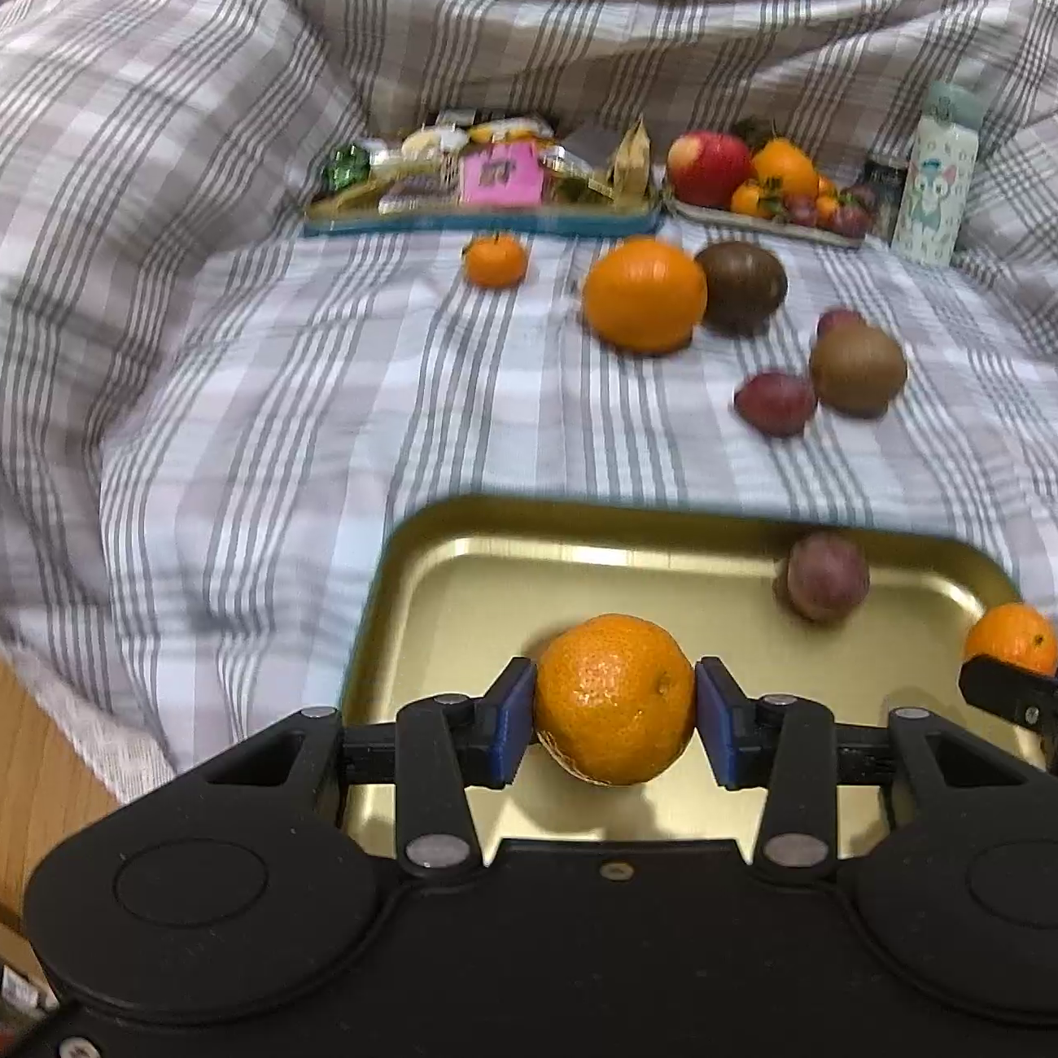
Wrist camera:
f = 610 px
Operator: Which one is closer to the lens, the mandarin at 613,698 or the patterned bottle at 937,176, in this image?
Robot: the mandarin
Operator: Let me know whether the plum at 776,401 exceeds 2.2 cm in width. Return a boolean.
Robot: true
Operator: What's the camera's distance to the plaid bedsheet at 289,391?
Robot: approx. 31.5 cm
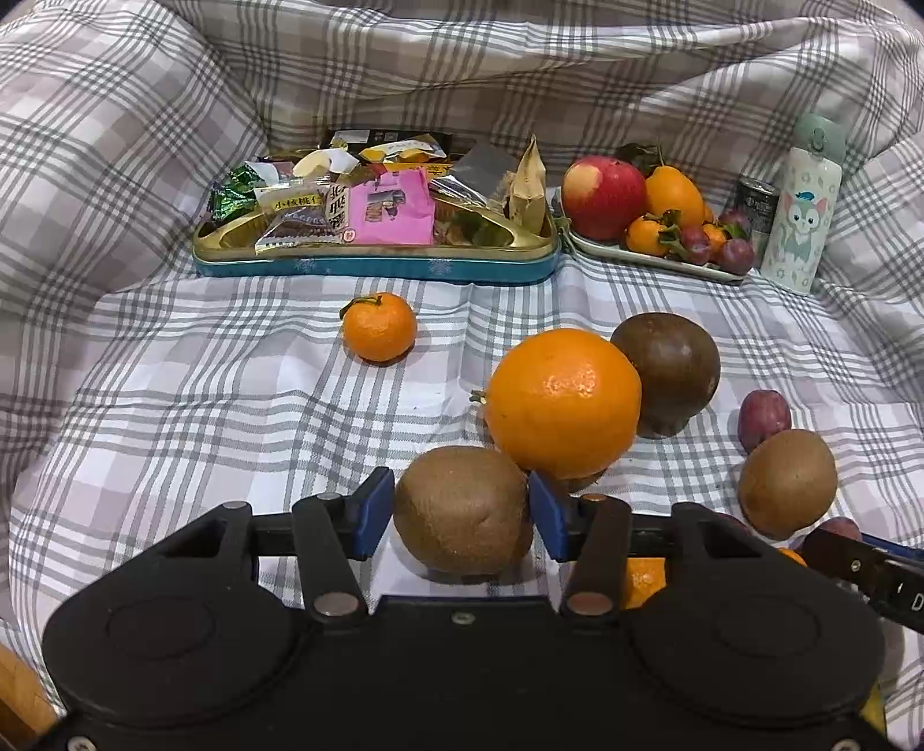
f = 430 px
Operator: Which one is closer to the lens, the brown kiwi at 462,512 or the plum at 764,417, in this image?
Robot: the brown kiwi
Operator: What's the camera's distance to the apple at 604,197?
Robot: approx. 32.4 cm
